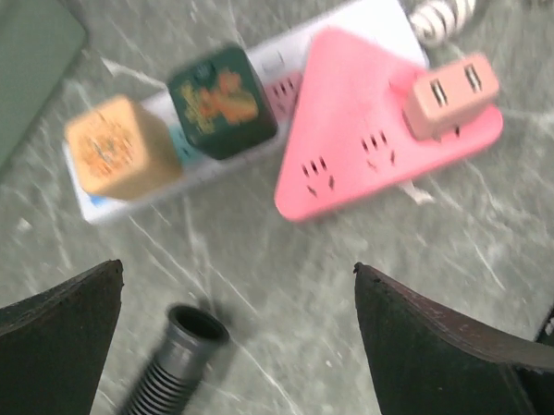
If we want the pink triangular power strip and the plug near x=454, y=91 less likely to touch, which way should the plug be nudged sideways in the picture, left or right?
right
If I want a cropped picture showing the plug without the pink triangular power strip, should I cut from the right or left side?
left
